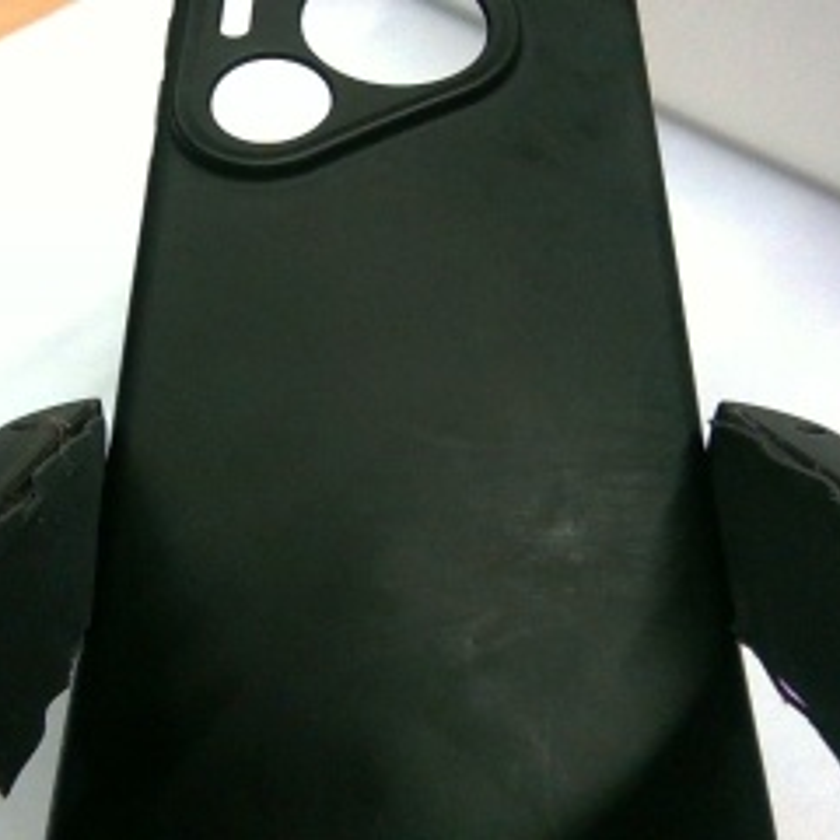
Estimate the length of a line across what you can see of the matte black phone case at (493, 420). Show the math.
Real size ≈ 6.7 cm
Edge pixels: (117, 420), (698, 420)
Size in the image = 698 − 117 = 581 px
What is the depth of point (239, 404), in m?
0.088
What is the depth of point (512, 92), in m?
0.105
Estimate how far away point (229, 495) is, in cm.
8.4
